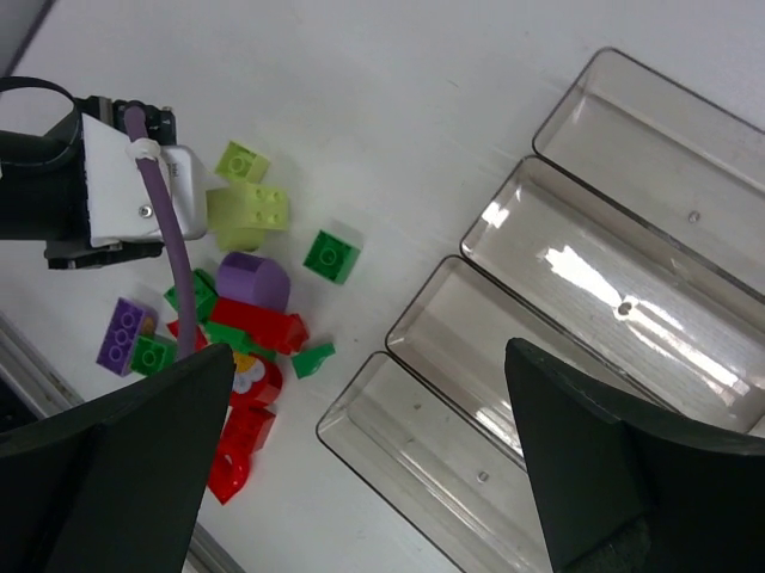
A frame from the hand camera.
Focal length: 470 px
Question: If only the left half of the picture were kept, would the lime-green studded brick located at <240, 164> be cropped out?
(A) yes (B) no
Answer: B

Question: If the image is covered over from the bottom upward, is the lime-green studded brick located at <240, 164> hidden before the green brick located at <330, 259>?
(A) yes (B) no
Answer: B

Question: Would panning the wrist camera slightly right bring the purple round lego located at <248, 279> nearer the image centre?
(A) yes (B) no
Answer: B

